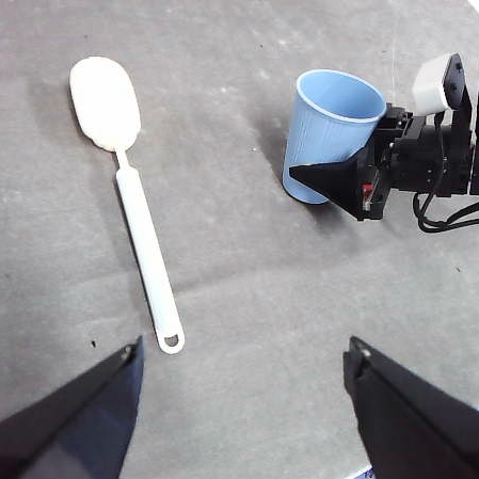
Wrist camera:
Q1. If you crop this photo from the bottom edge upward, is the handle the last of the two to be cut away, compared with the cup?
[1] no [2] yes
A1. [1] no

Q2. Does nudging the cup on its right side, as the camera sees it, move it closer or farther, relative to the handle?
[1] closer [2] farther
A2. [1] closer

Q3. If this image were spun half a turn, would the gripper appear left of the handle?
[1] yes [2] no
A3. [1] yes

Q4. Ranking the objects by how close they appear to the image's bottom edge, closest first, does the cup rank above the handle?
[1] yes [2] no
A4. [2] no

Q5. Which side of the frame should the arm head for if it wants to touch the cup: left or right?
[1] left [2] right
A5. [2] right

